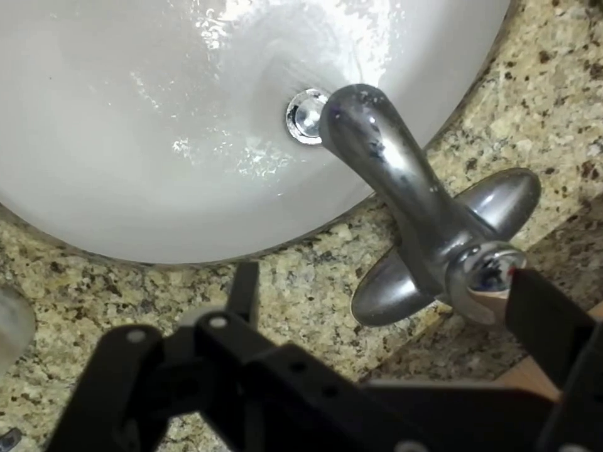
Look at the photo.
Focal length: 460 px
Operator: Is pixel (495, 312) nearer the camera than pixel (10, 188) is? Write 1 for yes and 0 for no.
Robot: 1
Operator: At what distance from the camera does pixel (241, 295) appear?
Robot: Roughly 5.1 inches from the viewpoint.
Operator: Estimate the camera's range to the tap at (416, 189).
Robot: Its depth is about 9.6 inches.
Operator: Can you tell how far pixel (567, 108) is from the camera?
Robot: The depth is 12.3 inches.
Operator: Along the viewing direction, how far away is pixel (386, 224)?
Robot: Looks like 12.8 inches.
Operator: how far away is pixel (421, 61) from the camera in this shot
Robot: It's 14.0 inches away.
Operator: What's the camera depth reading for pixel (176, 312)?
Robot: Close to 12.9 inches.
